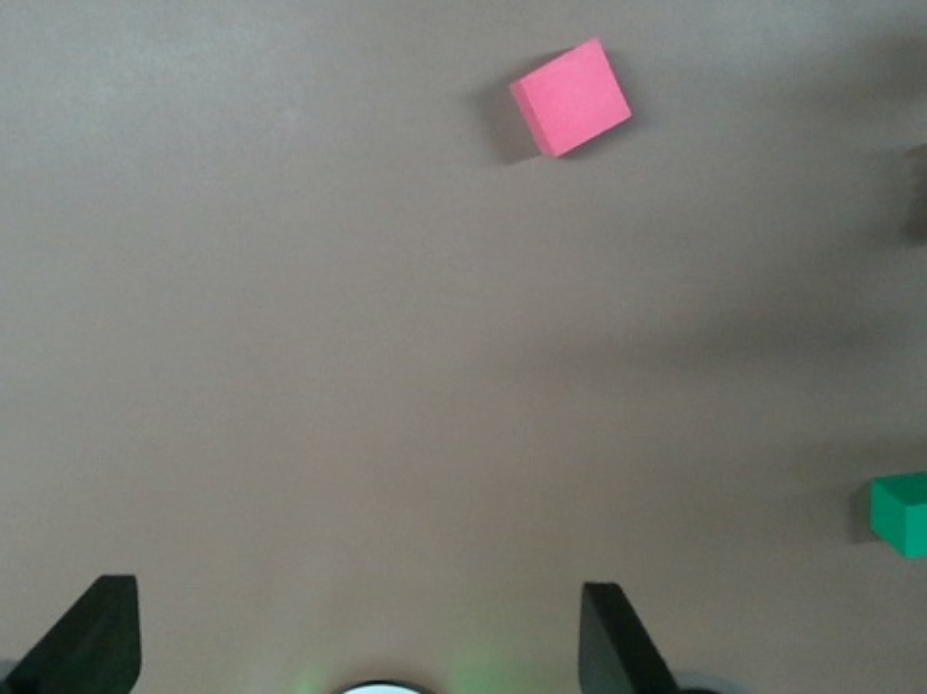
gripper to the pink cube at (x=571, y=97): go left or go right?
right
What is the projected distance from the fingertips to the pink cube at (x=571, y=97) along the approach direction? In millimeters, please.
372
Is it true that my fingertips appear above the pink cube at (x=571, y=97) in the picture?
no
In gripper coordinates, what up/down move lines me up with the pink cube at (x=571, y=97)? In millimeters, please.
up 197
